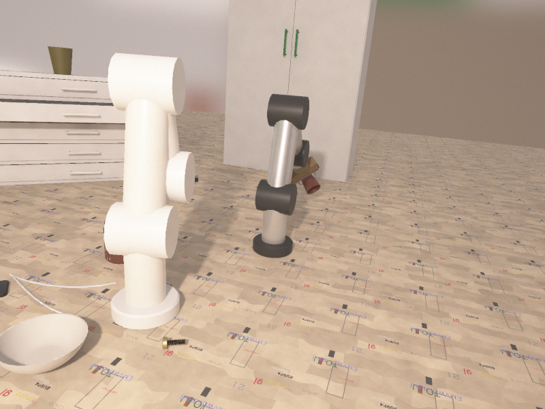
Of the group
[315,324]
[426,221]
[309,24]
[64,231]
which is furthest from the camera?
[309,24]

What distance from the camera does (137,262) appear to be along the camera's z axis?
76.7cm

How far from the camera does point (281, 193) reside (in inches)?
43.42

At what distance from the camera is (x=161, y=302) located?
0.824 meters

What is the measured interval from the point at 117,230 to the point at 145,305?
177 mm

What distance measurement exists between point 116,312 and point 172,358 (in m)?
0.163

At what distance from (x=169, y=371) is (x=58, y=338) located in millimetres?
235

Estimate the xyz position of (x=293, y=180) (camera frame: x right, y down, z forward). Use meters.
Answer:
(0.083, -0.094, 1.528)

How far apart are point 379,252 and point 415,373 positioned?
55.6 cm

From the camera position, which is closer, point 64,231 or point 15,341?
point 15,341

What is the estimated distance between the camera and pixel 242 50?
2.099 m

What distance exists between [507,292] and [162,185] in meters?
0.959

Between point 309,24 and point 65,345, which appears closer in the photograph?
point 65,345

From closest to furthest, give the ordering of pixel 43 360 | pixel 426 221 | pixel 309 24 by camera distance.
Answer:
pixel 43 360, pixel 426 221, pixel 309 24

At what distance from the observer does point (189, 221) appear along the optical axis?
1.382 metres

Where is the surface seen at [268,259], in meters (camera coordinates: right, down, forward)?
(-0.013, 0.164, 1.140)

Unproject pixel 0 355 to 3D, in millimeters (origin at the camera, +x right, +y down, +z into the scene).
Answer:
(-465, 258, 651)

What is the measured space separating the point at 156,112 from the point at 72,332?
454 millimetres

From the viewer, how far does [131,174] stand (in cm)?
73.8

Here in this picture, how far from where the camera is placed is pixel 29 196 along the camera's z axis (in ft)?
4.958

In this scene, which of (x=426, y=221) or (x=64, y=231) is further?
(x=426, y=221)

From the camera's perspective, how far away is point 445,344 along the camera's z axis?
32.12 inches

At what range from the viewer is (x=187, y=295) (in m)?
0.922
